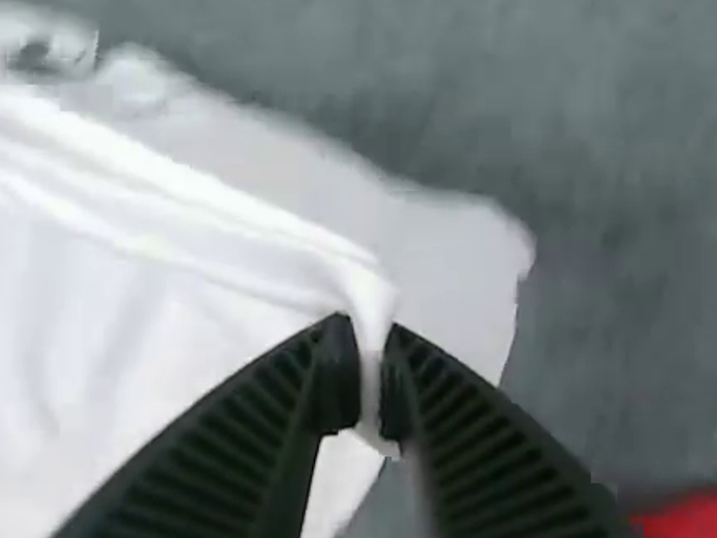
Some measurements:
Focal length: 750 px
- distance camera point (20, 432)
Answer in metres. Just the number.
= 0.252
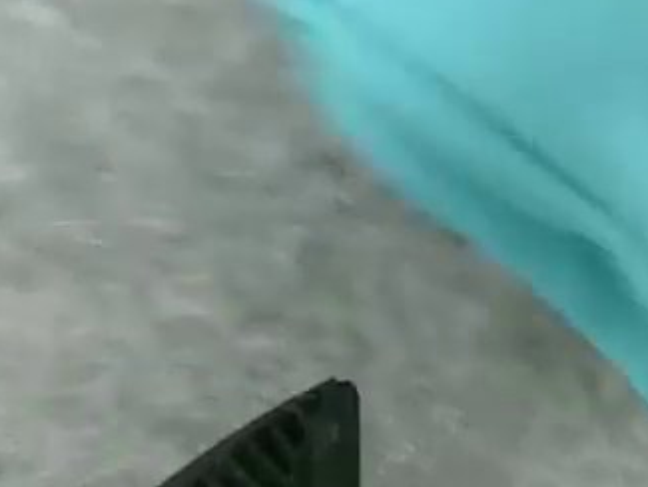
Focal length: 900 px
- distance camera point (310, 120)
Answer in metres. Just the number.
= 0.191
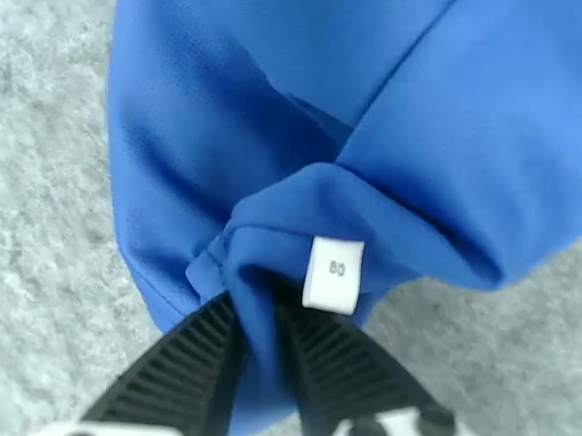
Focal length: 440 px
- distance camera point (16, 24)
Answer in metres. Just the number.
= 0.144
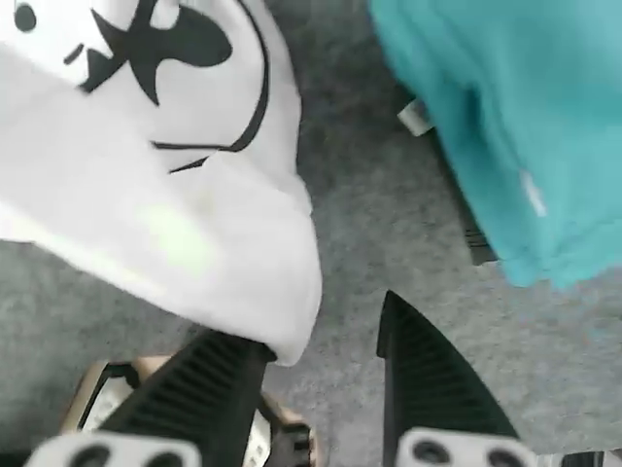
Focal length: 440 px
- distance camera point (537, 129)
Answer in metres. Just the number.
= 0.153
